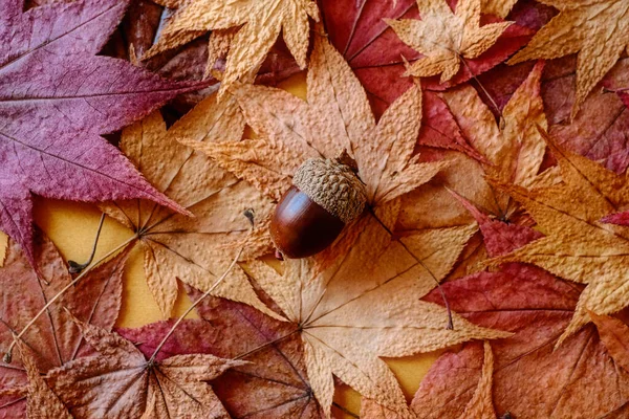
Input: How wide is the acorn at <318, 206>, so I know how far to open the claw? Tell me briefly.
Output: About 15 mm, judging by the image.
Input: Find the true width of the maple leaf at <326, 139>. Tell me briefly.
Output: Around 63 mm across.
Input: how wide would u say the leaf stem at <208, 291> is
Tell me briefly.
Output: 1 mm or so.
